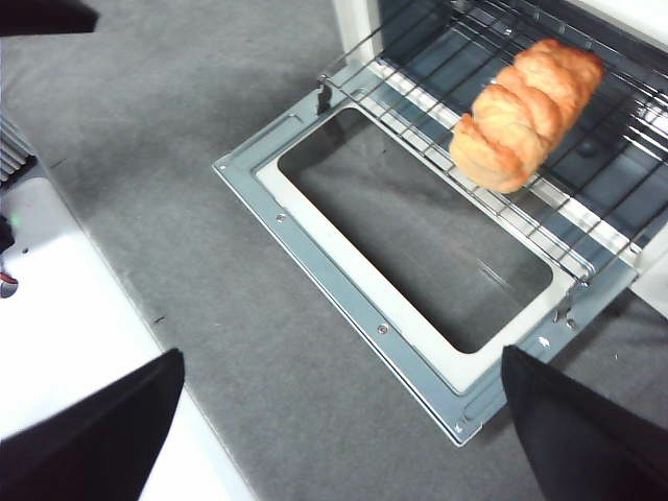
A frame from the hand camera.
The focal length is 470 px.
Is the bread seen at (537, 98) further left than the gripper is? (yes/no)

No.

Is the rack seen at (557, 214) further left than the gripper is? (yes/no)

No.

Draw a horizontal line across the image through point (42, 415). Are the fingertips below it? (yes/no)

No.

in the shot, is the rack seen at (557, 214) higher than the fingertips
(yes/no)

Yes.

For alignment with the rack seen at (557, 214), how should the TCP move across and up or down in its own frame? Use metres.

Right 0.154 metres, down 0.027 metres.

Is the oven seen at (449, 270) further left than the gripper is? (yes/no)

No.

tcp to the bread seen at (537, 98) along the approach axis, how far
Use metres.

0.191 metres.

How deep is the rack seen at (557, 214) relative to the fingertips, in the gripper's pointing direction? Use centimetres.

22.0 centimetres.

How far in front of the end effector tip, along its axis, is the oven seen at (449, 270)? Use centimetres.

24.1 centimetres.

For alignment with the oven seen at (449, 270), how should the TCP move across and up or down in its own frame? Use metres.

Right 0.085 metres, down 0.081 metres.

